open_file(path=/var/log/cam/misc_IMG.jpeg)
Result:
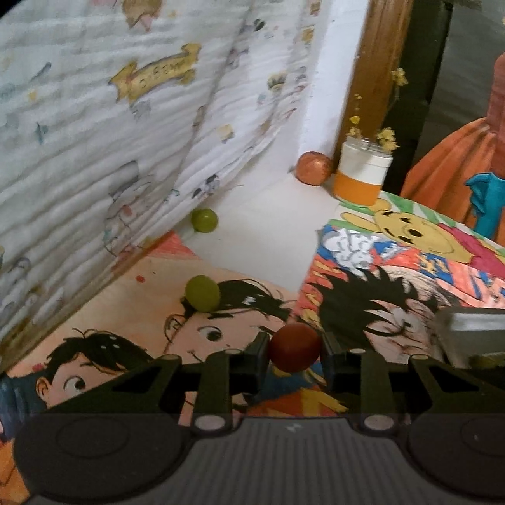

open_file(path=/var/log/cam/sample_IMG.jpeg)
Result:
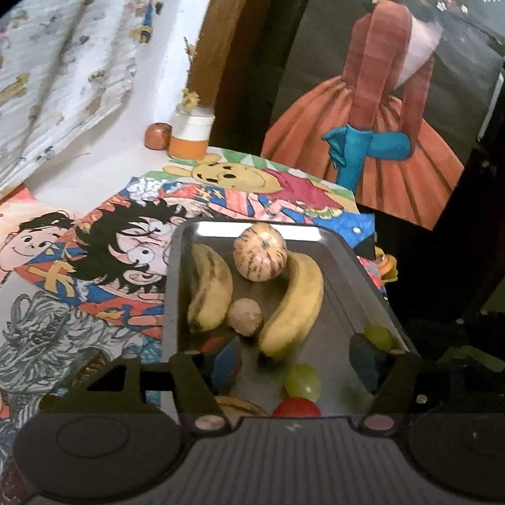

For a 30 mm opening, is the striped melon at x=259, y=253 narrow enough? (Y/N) N
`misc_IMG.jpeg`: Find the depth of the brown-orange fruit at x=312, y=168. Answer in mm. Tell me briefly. Around 472 mm.
